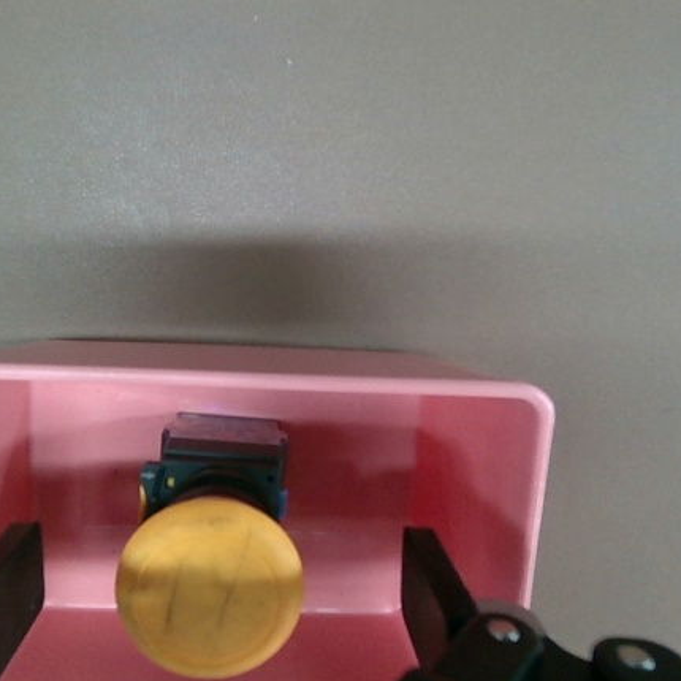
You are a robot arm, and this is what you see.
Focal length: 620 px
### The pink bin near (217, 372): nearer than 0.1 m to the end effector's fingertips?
yes

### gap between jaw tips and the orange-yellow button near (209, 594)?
0.041 m in a straight line.

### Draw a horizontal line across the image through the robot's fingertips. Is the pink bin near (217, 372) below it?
No.

